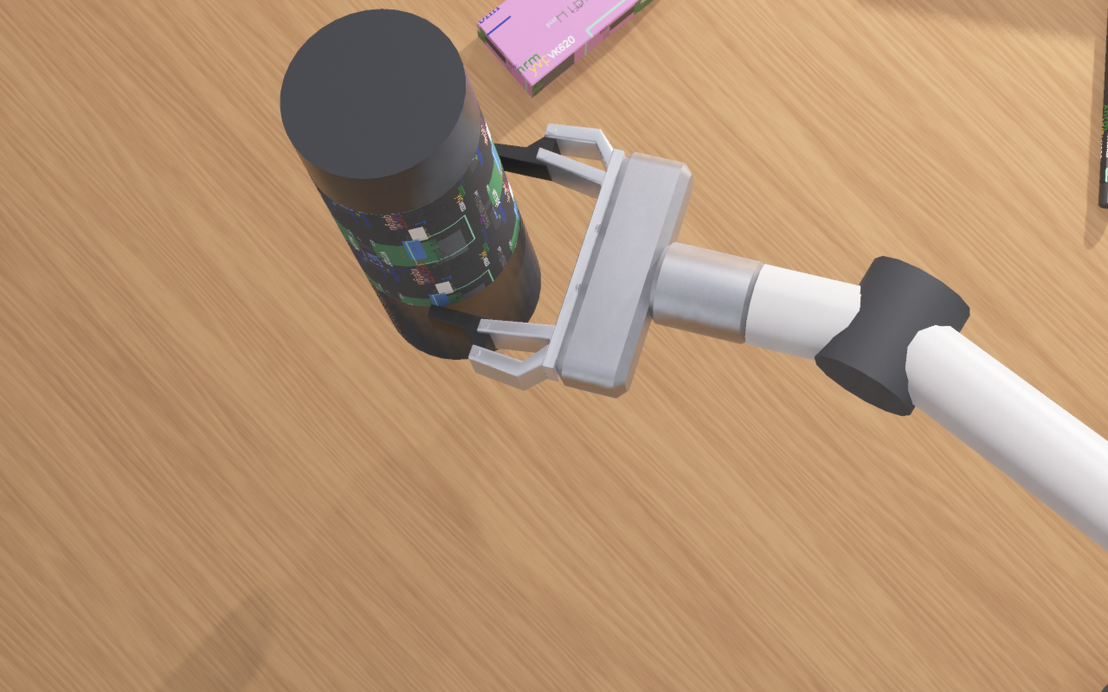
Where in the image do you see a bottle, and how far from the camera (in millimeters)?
(410, 173), 1095 millimeters

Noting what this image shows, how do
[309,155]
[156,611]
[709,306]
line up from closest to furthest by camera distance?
[309,155], [709,306], [156,611]

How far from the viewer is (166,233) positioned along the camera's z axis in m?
1.461

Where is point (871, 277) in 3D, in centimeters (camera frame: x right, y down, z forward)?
(15.7, -3.4, 118.5)

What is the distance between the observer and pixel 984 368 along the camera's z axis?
1152mm

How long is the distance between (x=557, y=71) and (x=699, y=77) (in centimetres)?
8.9

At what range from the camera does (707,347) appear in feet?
4.745

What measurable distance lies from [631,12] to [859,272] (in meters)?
0.213

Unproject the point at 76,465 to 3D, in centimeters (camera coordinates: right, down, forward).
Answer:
(-28.6, 7.2, 143.3)

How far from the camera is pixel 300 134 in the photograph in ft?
3.623

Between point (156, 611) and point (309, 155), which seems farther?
point (156, 611)

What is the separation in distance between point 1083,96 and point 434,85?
53.4cm

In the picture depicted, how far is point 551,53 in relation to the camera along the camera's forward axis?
145.6 centimetres

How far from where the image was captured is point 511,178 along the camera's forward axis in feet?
4.814

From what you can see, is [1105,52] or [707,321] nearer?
[707,321]

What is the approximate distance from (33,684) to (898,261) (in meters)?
0.581

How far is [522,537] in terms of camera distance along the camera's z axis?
142.4 centimetres

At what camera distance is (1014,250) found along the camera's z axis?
1457 millimetres
